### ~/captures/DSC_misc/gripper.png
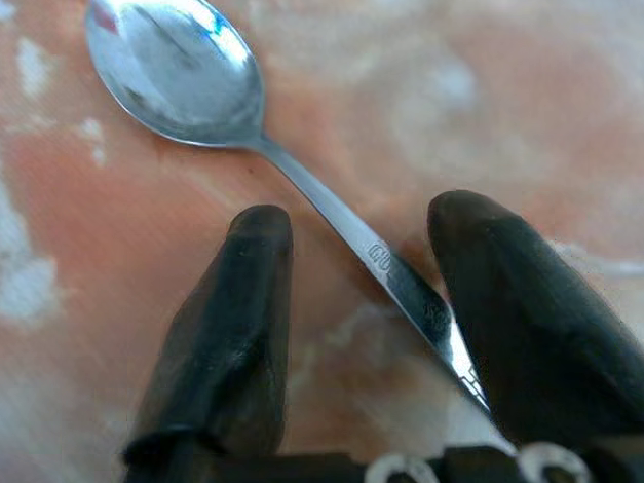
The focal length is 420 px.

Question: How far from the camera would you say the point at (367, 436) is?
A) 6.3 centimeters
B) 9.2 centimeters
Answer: B

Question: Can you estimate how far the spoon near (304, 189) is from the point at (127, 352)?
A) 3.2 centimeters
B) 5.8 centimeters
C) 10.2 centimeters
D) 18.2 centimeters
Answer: B

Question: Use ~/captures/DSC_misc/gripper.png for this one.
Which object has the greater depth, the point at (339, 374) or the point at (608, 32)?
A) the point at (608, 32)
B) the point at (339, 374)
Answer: A

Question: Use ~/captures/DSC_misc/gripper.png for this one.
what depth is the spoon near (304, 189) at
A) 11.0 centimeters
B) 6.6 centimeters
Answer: A

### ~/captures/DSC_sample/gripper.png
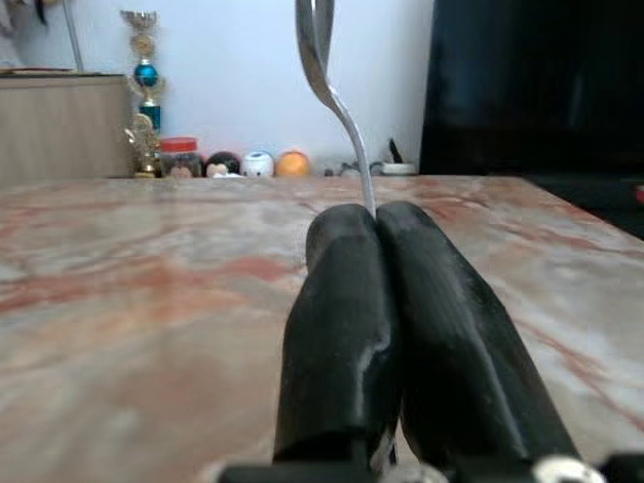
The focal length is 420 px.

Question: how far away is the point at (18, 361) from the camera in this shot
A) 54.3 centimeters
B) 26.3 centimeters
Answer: B

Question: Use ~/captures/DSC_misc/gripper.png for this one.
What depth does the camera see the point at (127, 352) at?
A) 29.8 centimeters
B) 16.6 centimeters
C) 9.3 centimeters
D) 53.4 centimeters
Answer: C

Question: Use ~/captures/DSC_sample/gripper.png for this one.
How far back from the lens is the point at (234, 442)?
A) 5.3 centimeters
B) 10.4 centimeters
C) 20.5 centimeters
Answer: C

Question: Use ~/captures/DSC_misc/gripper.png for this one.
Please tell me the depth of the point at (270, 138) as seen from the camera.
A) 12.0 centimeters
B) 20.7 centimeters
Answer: A

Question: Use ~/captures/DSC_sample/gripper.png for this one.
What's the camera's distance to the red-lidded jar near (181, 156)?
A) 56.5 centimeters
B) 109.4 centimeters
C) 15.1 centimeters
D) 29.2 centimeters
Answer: B

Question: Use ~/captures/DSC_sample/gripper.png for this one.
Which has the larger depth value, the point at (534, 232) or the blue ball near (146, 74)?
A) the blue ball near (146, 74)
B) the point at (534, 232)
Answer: A

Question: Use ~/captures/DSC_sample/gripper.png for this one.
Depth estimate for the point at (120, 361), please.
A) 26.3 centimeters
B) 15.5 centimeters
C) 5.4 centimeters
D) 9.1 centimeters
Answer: A

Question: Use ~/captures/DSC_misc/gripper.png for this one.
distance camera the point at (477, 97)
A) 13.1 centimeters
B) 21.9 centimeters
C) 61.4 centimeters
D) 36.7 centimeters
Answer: A

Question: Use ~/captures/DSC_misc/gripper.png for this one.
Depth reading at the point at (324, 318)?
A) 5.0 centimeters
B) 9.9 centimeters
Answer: B

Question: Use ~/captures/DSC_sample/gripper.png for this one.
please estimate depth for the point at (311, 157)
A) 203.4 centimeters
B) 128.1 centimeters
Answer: B

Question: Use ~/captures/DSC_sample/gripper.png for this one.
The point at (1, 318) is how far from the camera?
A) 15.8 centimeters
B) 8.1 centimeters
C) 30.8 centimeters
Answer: C

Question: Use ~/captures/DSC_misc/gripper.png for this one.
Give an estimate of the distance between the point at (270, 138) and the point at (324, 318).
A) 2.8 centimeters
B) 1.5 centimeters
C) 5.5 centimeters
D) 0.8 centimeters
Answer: C

